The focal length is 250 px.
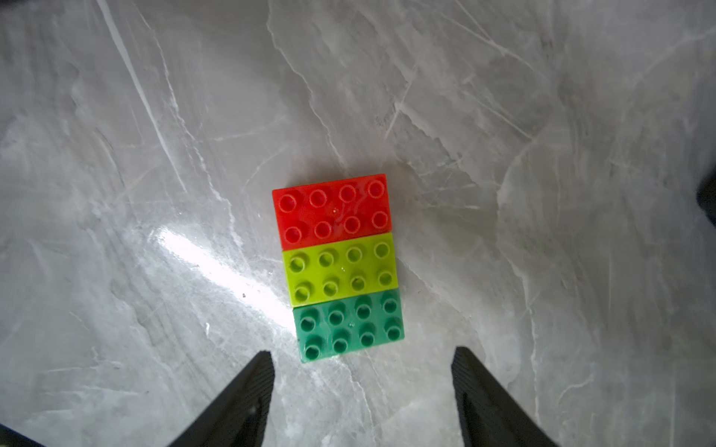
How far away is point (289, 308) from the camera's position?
184 mm

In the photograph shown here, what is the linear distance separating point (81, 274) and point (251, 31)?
186 mm

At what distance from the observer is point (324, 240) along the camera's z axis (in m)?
0.141

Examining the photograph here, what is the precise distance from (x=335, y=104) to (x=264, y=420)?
163mm

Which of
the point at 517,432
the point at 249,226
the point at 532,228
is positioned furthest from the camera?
the point at 532,228

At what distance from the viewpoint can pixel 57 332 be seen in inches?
6.66

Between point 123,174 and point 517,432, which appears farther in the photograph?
point 123,174

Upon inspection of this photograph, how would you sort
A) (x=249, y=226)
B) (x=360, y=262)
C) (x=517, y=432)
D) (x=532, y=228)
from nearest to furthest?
1. (x=517, y=432)
2. (x=360, y=262)
3. (x=249, y=226)
4. (x=532, y=228)

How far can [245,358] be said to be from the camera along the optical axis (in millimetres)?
185

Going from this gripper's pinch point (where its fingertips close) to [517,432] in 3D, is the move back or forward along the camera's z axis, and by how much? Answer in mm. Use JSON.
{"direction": "back", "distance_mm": 34}

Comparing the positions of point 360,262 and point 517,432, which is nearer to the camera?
point 517,432

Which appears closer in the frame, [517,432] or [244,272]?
[517,432]

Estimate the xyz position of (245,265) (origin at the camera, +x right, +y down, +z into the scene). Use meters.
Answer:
(-0.078, 0.028, 0.177)

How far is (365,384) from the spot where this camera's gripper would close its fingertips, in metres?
0.124

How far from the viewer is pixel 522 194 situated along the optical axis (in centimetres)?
19.2

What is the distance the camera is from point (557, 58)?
18.2 cm

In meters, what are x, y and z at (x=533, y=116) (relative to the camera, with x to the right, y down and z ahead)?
(0.132, -0.073, 0.186)

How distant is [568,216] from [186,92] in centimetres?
28.8

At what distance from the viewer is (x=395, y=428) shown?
8.08 inches

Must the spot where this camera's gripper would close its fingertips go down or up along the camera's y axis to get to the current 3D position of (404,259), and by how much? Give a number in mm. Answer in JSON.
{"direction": "up", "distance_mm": 25}

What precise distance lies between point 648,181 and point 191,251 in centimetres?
35.4

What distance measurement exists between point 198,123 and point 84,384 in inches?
7.39

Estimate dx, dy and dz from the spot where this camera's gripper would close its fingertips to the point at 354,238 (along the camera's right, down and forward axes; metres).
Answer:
(-0.002, -0.042, 0.048)

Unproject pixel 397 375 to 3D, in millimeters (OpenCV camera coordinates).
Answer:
(33, 114, 200)

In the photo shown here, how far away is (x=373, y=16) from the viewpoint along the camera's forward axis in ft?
0.546

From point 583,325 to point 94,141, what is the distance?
0.384 meters

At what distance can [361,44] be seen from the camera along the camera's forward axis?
16.8 centimetres
